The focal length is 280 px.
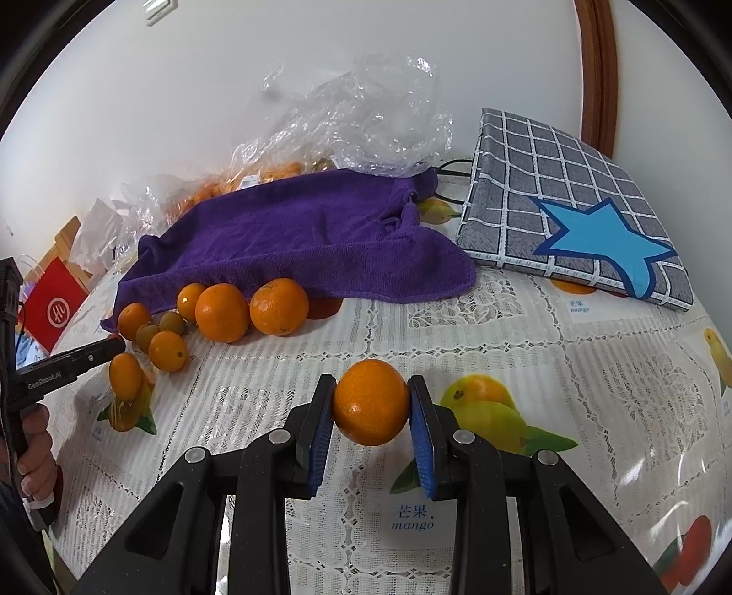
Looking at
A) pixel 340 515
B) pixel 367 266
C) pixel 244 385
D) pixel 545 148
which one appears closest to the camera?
pixel 340 515

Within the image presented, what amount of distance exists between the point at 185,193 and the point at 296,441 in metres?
0.542

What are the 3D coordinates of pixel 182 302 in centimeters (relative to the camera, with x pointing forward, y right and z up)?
(19.8, -15.9, 0.8)

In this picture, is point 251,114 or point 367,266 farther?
point 251,114

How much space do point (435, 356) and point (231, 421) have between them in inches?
5.00

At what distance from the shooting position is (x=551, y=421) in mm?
116

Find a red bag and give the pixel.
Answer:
(54, 311)

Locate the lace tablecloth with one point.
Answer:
[594,390]

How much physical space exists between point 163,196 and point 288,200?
0.270 metres

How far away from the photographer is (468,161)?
36.5 cm

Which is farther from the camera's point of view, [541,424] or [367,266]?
[367,266]

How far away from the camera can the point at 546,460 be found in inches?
2.48

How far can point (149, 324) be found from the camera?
7.51 inches

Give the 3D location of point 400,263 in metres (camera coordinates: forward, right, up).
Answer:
(0.181, 0.019, 0.031)

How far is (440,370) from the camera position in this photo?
5.98 inches

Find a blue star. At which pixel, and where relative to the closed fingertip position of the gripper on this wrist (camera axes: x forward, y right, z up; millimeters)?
[571,210], offset (92, 203, 139)

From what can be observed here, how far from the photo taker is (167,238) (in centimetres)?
30.6

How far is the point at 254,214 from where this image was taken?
0.359m

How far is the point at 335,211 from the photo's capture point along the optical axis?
0.312 meters

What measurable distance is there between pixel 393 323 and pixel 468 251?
81 mm
